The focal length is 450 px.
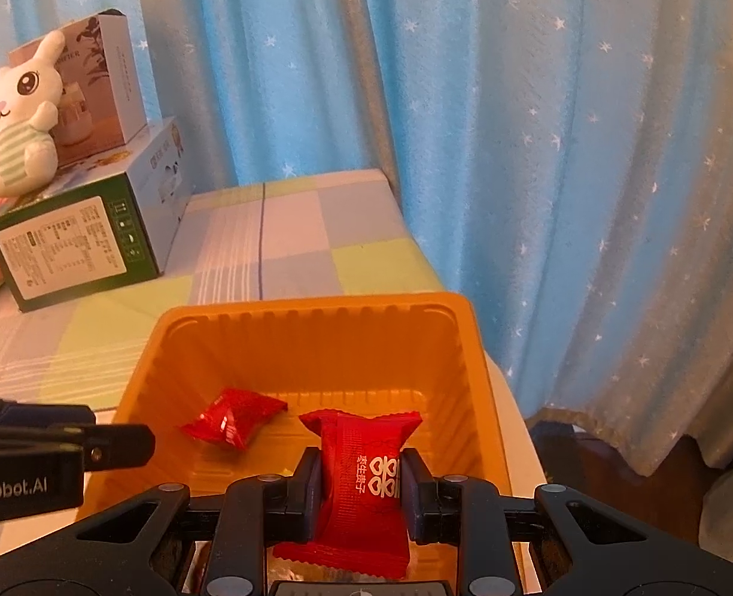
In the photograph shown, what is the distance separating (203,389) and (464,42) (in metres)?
0.591

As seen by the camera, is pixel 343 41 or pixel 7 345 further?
pixel 343 41

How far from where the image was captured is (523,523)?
80mm

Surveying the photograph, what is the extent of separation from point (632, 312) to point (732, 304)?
8.97 inches

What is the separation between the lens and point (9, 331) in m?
0.403

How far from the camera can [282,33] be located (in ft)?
2.014

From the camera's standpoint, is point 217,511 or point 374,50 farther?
point 374,50

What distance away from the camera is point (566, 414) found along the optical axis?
1.076 metres

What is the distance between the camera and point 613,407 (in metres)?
0.993

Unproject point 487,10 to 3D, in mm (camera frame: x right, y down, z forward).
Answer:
(174, -423, 538)

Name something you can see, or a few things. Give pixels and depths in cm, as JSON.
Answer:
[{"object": "red snack packet", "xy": [233, 417], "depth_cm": 26.3}, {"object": "orange tray", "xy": [302, 306], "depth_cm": 29.2}, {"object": "bunny plush", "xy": [21, 111], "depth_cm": 34.7}, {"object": "green box", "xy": [81, 243], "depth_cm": 40.7}]

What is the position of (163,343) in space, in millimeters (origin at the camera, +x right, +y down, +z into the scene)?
(-136, 28, 278)

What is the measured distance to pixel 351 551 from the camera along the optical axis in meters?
0.120

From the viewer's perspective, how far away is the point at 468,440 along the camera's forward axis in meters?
0.215

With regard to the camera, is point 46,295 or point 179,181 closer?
point 46,295

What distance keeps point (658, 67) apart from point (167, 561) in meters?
0.789

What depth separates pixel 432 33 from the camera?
1.851ft

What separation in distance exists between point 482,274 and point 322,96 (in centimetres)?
42.6
